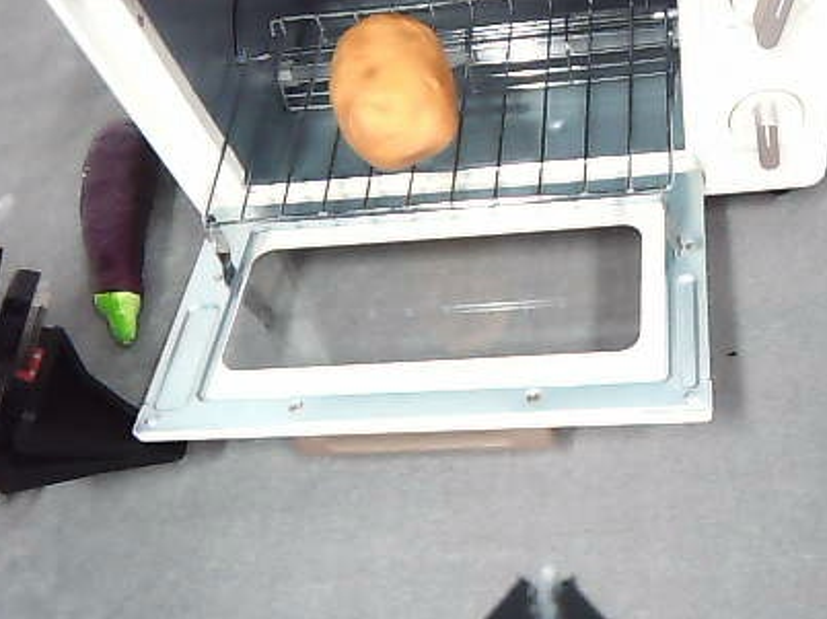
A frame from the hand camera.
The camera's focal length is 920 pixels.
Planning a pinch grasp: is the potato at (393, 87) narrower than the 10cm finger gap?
Yes

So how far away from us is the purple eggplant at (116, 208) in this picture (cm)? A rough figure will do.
Roughly 57cm

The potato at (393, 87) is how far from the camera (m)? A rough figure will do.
Roughly 0.45m

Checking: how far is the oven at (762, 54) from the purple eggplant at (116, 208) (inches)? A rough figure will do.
Roughly 15in

